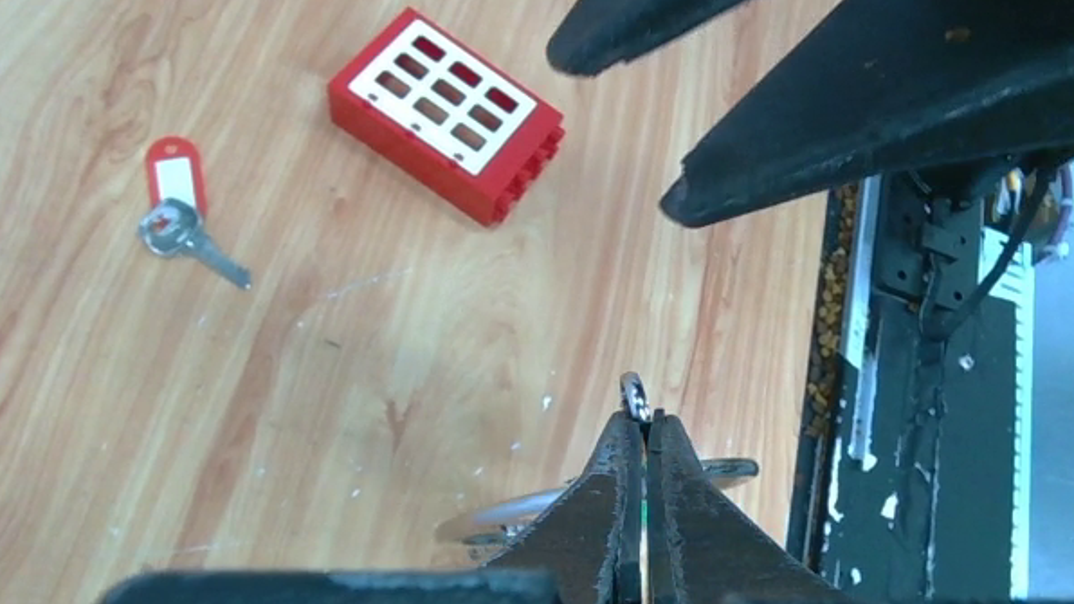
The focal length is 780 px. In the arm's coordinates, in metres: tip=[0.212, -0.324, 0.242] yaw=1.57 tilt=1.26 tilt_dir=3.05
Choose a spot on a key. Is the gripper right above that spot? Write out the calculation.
Key: pixel (175, 235)
Going straight down, the gripper lands at: (510, 546)
Offset right in the image ≈ -0.162 m
Offset up in the image ≈ 0.129 m
Image right, in the arm's axes = (cos(yaw), sin(yaw)) = (cos(1.57), sin(1.57)) = (0.001, 1.000)
Image up, in the arm's axes = (-sin(yaw), cos(yaw)) = (-1.000, 0.001)
Move = offset right * image right + offset up * image up = -0.162 * (0.001, 1.000) + 0.129 * (-1.000, 0.001) = (-0.129, -0.162) m
New position = tip + move = (0.212, -0.324) + (-0.129, -0.162) = (0.083, -0.486) m
Distance to move = sqrt((-0.129)^2 + (-0.162)^2) = 0.207 m
Lined up (within 0.02 m)? 0.207 >= 0.02, so no
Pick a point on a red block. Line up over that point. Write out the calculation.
Red block: pixel (424, 100)
Going straight down, the gripper lands at: (510, 546)
Offset right in the image ≈ -0.061 m
Offset up in the image ≈ 0.204 m
Image right, in the arm's axes = (cos(yaw), sin(yaw)) = (cos(1.57), sin(1.57)) = (0.001, 1.000)
Image up, in the arm's axes = (-sin(yaw), cos(yaw)) = (-1.000, 0.001)
Move = offset right * image right + offset up * image up = -0.061 * (0.001, 1.000) + 0.204 * (-1.000, 0.001) = (-0.204, -0.061) m
New position = tip + move = (0.212, -0.324) + (-0.204, -0.061) = (0.008, -0.385) m
Distance to move = sqrt((-0.204)^2 + (-0.061)^2) = 0.213 m
Already lined up (within 0.02 m)? 0.213 >= 0.02, so no
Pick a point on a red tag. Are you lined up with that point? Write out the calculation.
Red tag: pixel (175, 175)
Going straight down, the gripper lands at: (510, 546)
Offset right in the image ≈ -0.168 m
Offset up in the image ≈ 0.159 m
Image right, in the arm's axes = (cos(yaw), sin(yaw)) = (cos(1.57), sin(1.57)) = (0.001, 1.000)
Image up, in the arm's axes = (-sin(yaw), cos(yaw)) = (-1.000, 0.001)
Move = offset right * image right + offset up * image up = -0.168 * (0.001, 1.000) + 0.159 * (-1.000, 0.001) = (-0.159, -0.168) m
New position = tip + move = (0.212, -0.324) + (-0.159, -0.168) = (0.053, -0.492) m
Distance to move = sqrt((-0.159)^2 + (-0.168)^2) = 0.231 m
Lined up (within 0.02 m)? 0.231 >= 0.02, so no
